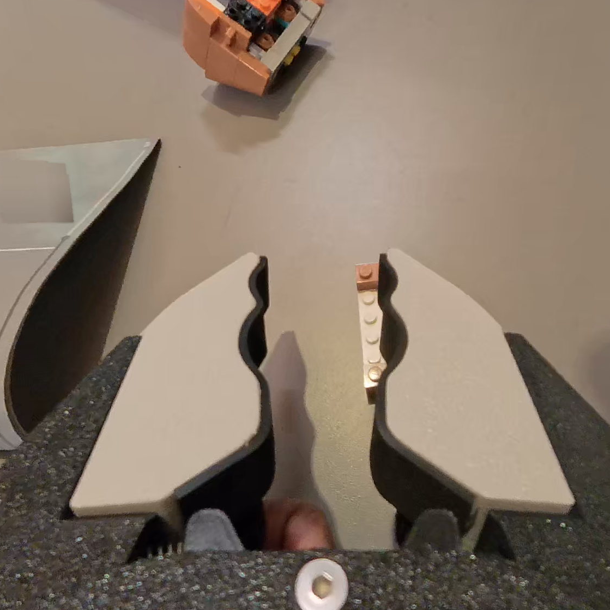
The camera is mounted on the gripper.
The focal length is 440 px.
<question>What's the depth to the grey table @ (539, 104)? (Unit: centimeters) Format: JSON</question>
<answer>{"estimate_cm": 20.3}</answer>
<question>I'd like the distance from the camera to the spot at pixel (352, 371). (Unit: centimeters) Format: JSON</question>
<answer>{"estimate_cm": 16.6}</answer>
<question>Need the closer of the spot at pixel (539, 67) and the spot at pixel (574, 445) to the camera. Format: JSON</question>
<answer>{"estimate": "spot at pixel (574, 445)"}</answer>
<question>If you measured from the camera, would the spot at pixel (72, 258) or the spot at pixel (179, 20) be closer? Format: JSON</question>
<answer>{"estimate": "spot at pixel (72, 258)"}</answer>
